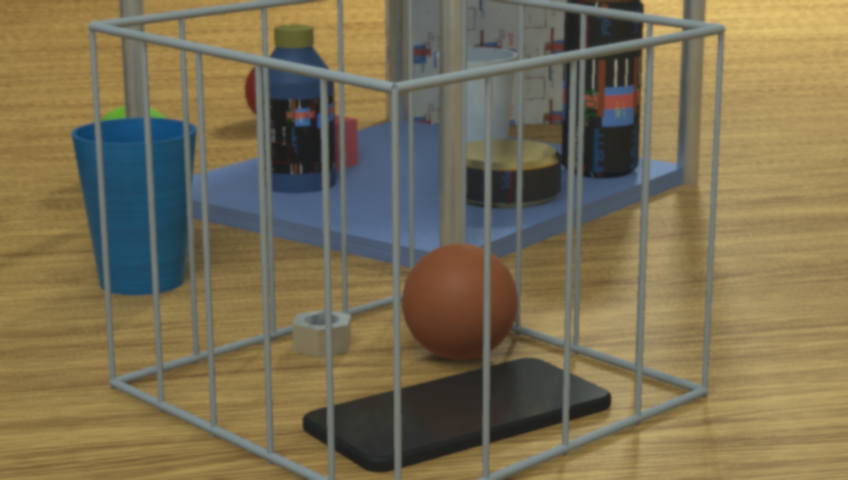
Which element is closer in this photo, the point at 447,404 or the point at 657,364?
the point at 447,404

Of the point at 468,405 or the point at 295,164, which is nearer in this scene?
the point at 468,405

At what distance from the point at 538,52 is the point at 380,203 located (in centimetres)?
36.8

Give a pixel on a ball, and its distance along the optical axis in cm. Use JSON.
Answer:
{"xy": [458, 301], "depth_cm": 92.4}

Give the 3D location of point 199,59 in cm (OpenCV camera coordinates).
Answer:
(-10.8, -8.6, 79.9)

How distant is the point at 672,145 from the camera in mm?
1483

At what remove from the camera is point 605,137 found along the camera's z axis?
129.6 centimetres

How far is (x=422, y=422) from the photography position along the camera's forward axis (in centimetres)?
85.0

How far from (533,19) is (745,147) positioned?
0.751 ft

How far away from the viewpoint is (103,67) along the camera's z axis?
6.102ft

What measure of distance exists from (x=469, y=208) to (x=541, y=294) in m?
0.166

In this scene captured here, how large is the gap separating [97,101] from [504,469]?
0.288 meters

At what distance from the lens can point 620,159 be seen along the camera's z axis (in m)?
1.304

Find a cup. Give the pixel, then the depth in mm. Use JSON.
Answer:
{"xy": [134, 200], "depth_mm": 1052}

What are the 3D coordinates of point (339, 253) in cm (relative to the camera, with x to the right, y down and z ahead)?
(-5.9, 0.9, 116.6)

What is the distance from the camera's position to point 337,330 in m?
0.966

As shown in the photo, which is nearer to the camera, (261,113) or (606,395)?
(261,113)

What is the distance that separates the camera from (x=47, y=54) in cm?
194.1

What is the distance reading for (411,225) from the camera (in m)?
1.053
